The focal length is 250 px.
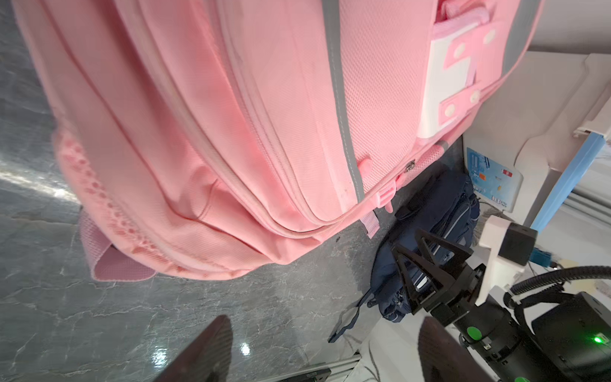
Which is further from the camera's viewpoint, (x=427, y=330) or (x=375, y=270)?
(x=375, y=270)

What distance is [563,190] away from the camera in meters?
0.350

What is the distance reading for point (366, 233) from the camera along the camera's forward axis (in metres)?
0.417

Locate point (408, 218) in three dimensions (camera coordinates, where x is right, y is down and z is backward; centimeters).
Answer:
(19.5, 4.8, -46.2)

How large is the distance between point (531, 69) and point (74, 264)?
65.2 centimetres

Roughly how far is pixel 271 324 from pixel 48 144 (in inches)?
12.48

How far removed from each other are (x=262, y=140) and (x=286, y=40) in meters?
0.048

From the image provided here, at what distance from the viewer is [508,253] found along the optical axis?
249 mm

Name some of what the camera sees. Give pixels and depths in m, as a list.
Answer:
- backpack (229, 121): 0.129 m

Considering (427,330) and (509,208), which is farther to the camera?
(509,208)

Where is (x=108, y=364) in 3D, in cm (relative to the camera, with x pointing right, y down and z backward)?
(-16.9, 14.0, -23.0)

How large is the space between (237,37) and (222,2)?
0.039 ft

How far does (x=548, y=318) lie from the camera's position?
234 mm

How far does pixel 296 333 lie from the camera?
0.437 meters

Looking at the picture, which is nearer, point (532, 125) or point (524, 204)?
point (532, 125)

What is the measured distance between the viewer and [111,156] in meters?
0.116

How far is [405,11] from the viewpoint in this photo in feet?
0.464

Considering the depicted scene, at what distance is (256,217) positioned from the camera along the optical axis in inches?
7.11
